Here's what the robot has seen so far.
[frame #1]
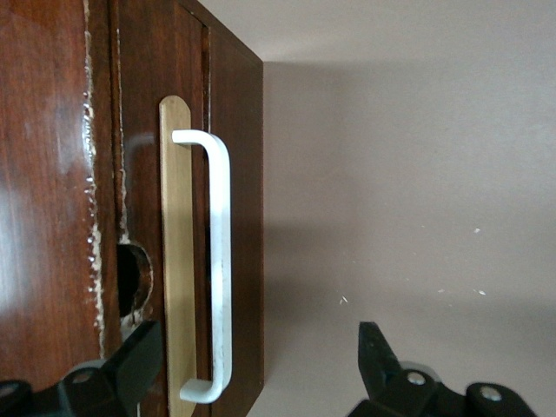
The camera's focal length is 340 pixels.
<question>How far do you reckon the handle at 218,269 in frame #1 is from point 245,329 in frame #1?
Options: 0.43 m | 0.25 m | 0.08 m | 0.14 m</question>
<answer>0.14 m</answer>
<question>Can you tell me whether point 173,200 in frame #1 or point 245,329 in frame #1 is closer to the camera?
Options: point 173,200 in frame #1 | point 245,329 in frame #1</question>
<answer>point 173,200 in frame #1</answer>
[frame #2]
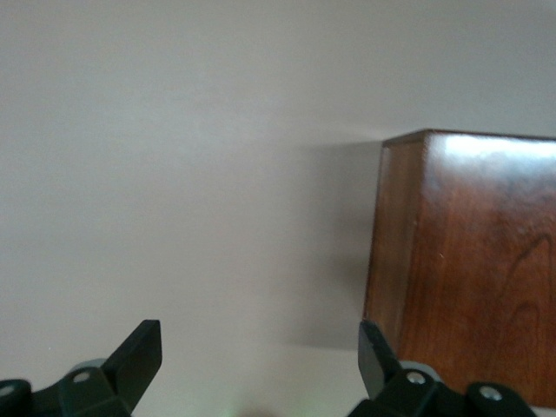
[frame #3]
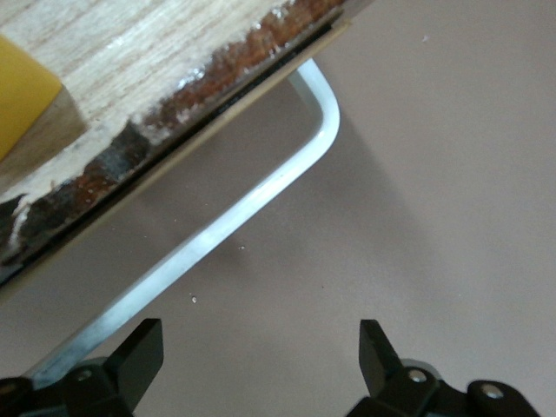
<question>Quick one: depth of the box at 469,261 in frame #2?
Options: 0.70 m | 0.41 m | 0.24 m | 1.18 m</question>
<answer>0.41 m</answer>
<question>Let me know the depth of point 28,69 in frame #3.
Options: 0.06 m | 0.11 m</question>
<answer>0.11 m</answer>
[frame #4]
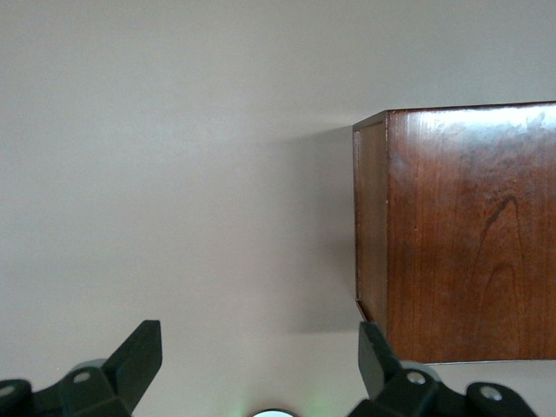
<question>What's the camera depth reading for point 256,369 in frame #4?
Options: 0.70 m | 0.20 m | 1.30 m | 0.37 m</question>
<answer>0.70 m</answer>
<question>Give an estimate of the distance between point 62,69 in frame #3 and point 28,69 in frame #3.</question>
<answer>0.02 m</answer>
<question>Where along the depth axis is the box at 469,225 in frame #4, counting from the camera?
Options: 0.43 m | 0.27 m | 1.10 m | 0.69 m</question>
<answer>0.43 m</answer>
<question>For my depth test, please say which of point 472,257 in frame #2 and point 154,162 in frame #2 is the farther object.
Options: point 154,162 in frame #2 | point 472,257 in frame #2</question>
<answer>point 154,162 in frame #2</answer>
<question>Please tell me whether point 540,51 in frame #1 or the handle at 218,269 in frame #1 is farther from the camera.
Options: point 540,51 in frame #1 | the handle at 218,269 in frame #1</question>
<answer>point 540,51 in frame #1</answer>
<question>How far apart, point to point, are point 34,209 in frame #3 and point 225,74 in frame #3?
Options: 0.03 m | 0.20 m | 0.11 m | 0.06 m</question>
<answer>0.06 m</answer>
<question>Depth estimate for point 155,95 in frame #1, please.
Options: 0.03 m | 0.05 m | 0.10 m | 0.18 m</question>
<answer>0.18 m</answer>
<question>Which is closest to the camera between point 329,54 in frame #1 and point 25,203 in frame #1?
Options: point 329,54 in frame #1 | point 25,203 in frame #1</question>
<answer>point 25,203 in frame #1</answer>
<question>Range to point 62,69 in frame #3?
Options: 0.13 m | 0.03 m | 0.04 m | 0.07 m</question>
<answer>0.13 m</answer>
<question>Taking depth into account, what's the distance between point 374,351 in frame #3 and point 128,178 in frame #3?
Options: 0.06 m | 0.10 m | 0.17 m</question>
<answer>0.10 m</answer>
